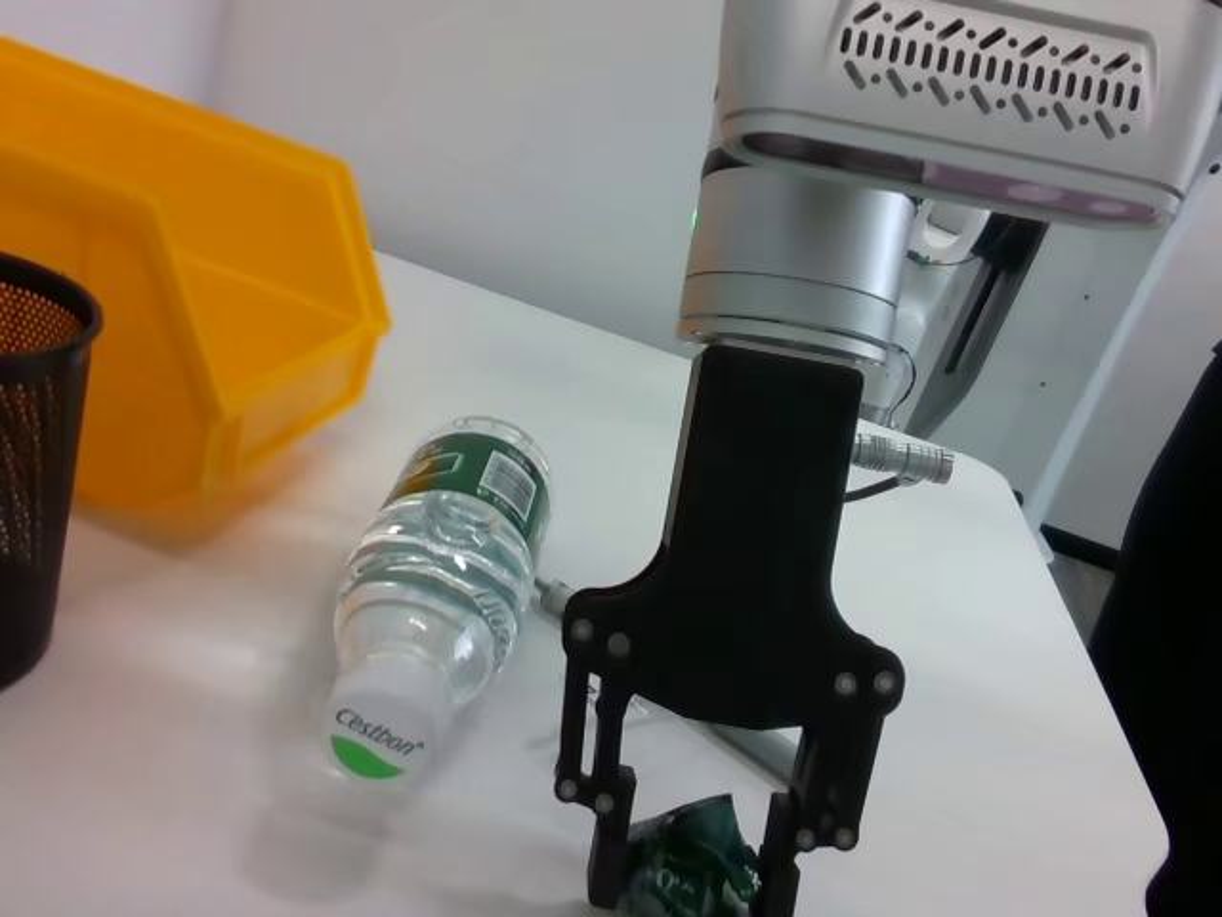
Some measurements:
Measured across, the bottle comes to 2.2 inches.
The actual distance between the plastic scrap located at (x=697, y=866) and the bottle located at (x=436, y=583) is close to 4.3 inches.
